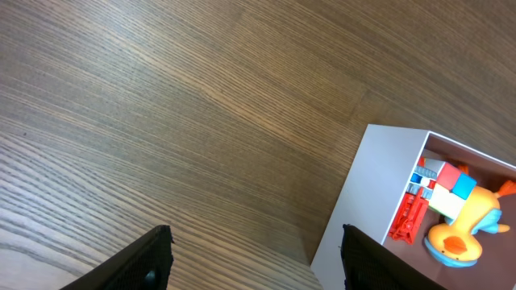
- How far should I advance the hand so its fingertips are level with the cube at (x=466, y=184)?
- 0.16 m
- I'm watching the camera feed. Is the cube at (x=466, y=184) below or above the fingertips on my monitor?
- above
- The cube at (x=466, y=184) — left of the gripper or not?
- nope
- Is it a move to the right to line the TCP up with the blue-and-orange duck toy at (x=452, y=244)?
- yep
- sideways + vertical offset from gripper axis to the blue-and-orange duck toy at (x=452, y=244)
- 0.23 m to the right, 0.17 m down
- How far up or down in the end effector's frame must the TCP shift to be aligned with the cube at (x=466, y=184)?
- 0.09 m down
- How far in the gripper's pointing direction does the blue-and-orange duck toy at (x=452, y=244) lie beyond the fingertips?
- 0.15 m
